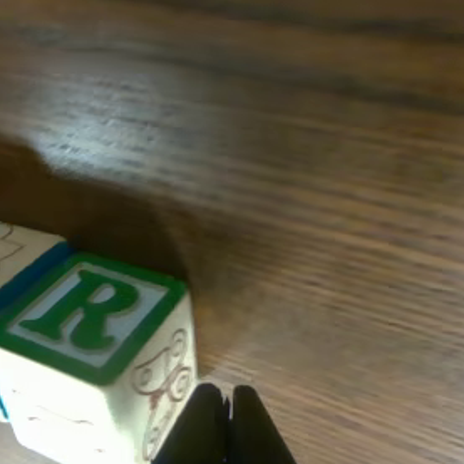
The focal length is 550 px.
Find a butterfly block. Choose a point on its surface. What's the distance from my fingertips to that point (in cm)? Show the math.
Where the fingertips would meet: pixel (221, 412), depth ~ 9.5 cm
Butterfly block: pixel (87, 345), depth ~ 9.7 cm
Ahead = object depth - fingertip depth = 9.7 - 9.5 = 0.2 cm
Right of the fingertips ~ -2.4 cm
Down from the fingertips ~ -1.1 cm
Distance = sqrt(ahead**2 + right**2 + down**2) = sqrt(0.2**2 + (-2.4)**2 + (-1.1)**2) = 2.6 cm
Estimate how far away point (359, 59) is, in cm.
7.4
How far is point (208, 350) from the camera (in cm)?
11.9
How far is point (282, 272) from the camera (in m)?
0.099
